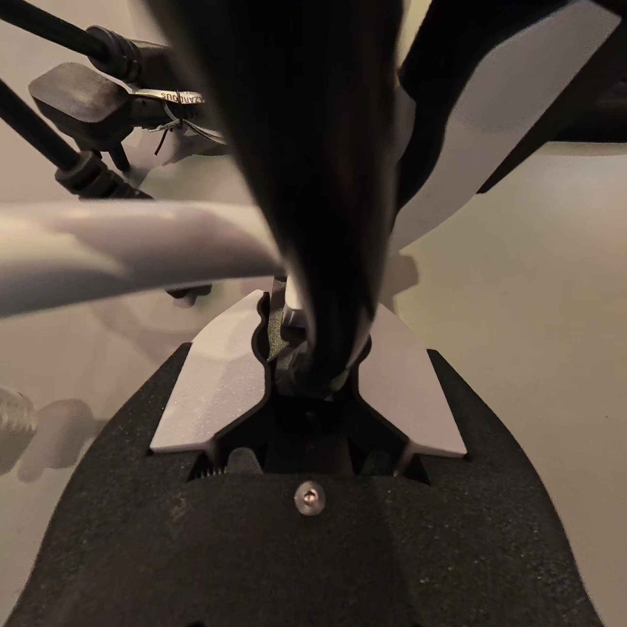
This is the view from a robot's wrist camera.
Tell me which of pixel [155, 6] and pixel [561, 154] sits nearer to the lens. pixel [155, 6]
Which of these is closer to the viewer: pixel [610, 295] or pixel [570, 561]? pixel [570, 561]
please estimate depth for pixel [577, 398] approximately 5.4 inches
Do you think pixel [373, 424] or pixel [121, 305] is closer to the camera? pixel [373, 424]
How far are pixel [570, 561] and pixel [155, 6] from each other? approximately 3.9 inches
